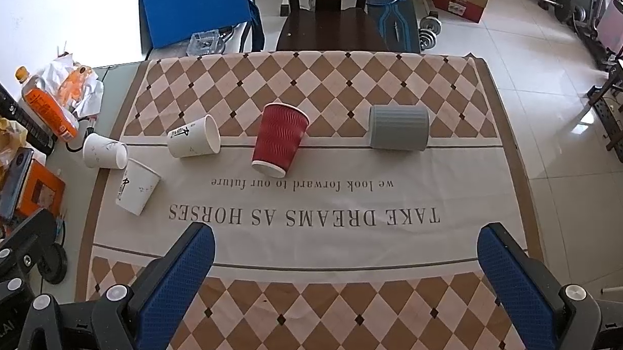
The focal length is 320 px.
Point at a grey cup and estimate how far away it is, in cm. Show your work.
Pixel: (398, 127)
Endpoints: (369, 128), (429, 128)
Span in pixels = 429 - 369 = 60 px
Actual span ≈ 10.6 cm
Distance = focal length × actual span / span in pixels = 320 × 10.6 / 60 = 56.5 cm
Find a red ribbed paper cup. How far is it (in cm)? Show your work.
Pixel: (281, 130)
Endpoints: (257, 133), (298, 146)
Span in pixels = √((298 - 257)² + (146 - 133)²) = 43 px
Actual span ≈ 7.5 cm
Distance = focal length × actual span / span in pixels = 320 × 7.5 / 43 = 55.8 cm
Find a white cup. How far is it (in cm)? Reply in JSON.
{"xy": [196, 139], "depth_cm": 52.3}
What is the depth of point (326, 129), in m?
0.62
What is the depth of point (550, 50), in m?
2.02
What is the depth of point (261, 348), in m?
0.40
